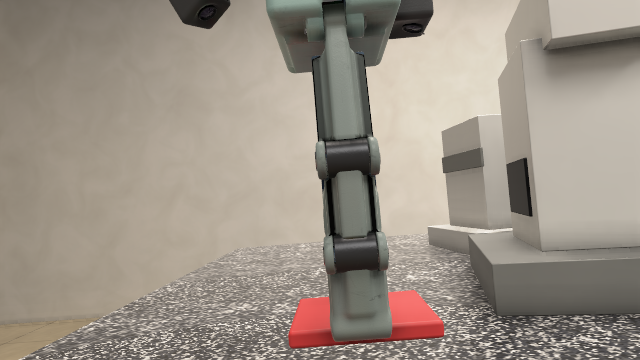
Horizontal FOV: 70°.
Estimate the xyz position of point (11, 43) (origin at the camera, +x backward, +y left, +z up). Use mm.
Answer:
(-4527, 3058, 1353)

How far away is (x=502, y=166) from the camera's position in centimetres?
119.4

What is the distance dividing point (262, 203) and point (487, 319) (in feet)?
12.67

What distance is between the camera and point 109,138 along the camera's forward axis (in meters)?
4.45

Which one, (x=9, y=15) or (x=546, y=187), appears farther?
(x=9, y=15)

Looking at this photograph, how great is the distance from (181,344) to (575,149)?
0.61 m

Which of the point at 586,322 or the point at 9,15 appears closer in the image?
the point at 586,322

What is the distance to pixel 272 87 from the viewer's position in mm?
4422

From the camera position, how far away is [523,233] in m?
0.80

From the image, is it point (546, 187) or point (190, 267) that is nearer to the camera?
point (546, 187)

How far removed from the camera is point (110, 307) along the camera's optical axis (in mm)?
4385

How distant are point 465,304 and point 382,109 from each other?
381.6 cm

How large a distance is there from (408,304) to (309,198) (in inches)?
162.67

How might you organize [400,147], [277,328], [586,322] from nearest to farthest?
[586,322], [277,328], [400,147]

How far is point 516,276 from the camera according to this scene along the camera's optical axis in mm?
598

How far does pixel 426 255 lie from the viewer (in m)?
1.24

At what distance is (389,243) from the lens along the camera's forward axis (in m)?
1.61

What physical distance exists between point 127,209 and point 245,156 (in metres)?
1.25

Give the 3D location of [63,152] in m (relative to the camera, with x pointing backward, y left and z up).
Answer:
(-4.463, 2.507, 0.269)

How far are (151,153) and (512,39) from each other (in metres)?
4.07

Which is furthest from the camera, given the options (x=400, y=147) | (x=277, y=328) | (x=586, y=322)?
(x=400, y=147)

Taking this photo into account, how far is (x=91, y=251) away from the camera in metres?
4.41

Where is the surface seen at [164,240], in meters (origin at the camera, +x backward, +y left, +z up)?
(-4.394, 1.496, -0.582)
